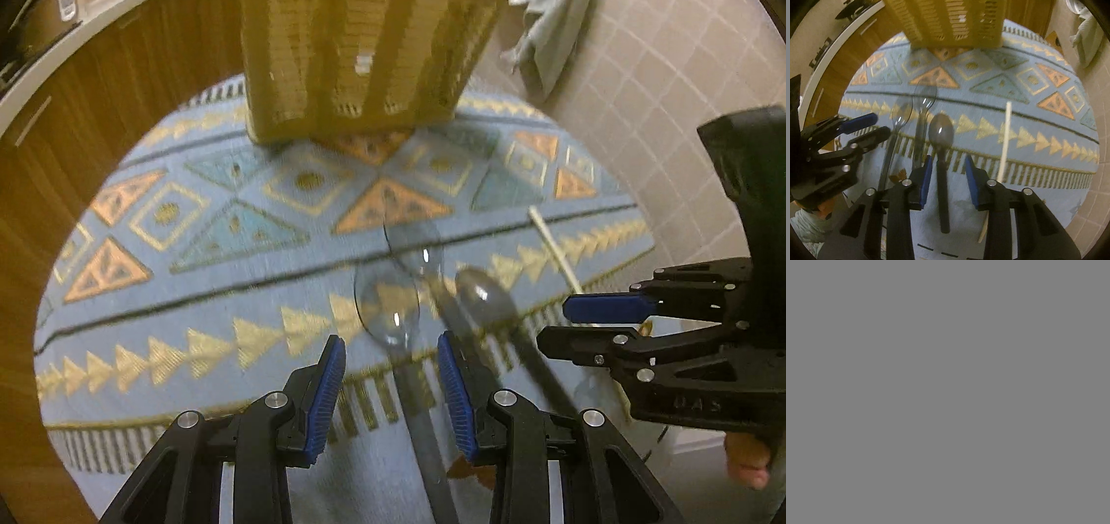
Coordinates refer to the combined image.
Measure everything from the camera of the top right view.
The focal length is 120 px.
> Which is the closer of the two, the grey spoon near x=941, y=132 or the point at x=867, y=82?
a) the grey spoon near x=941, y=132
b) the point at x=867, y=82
a
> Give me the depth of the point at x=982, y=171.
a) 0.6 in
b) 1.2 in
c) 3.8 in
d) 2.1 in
c
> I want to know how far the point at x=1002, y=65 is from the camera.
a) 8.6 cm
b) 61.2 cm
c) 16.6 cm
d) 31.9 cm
c
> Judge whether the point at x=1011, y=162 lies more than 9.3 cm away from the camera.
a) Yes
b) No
a
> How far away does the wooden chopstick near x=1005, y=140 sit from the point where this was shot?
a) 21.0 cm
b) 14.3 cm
b
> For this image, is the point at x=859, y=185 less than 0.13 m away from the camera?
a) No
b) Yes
a
